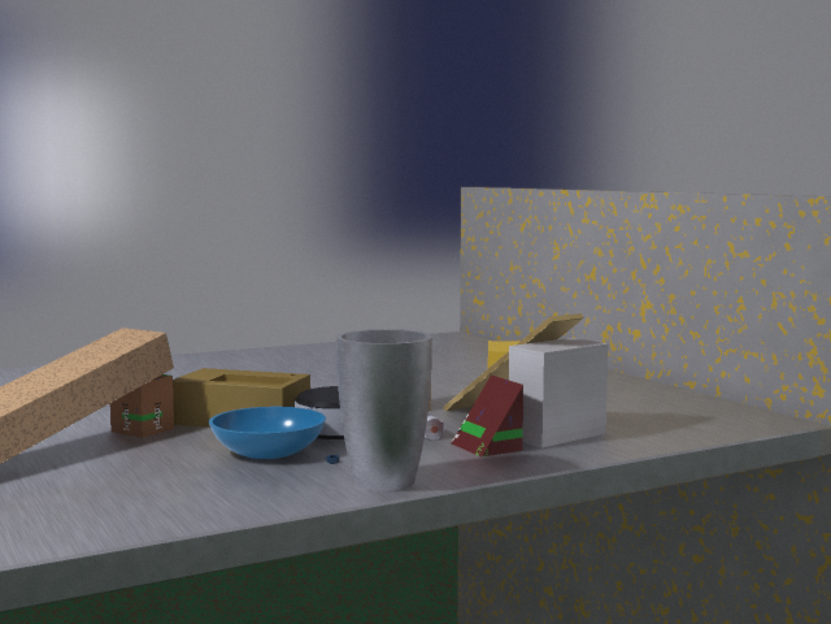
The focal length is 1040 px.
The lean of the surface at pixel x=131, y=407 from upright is 0°.
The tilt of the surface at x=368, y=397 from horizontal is 86°.
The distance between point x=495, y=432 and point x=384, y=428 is 15 cm.
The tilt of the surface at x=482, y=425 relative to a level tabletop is 54°.
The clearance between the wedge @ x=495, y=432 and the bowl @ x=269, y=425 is 12 cm.
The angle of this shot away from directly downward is 82°.
